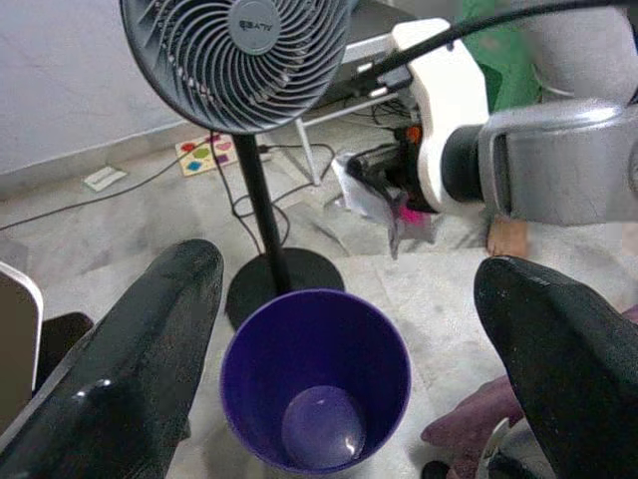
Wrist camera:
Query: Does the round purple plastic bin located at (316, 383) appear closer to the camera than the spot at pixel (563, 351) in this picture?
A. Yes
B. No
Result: B
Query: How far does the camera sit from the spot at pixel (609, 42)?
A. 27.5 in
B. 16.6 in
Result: A
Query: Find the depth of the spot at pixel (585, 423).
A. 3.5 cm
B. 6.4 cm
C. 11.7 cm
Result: B
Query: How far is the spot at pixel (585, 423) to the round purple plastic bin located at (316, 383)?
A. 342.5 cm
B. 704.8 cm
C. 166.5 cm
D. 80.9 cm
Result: D
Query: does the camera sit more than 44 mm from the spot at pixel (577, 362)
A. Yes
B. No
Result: A
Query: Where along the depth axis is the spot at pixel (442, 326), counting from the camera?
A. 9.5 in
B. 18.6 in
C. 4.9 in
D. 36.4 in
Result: D
